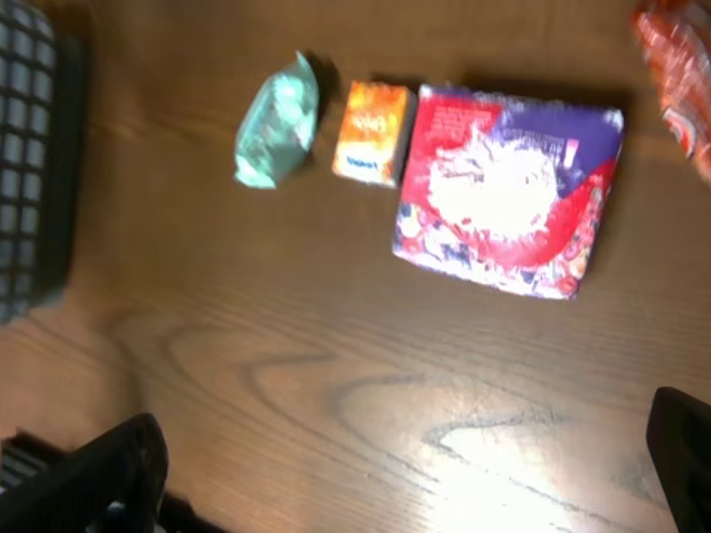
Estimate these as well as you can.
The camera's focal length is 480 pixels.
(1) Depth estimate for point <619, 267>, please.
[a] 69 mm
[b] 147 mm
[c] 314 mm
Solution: [c]
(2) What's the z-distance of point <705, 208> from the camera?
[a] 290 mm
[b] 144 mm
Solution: [a]
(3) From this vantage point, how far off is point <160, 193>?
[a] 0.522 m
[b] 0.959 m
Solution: [a]
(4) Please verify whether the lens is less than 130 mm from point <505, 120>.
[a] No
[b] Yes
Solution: [a]
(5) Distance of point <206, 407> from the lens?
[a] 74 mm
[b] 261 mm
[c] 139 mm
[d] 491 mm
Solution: [d]
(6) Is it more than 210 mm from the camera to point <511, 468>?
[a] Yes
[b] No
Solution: [a]
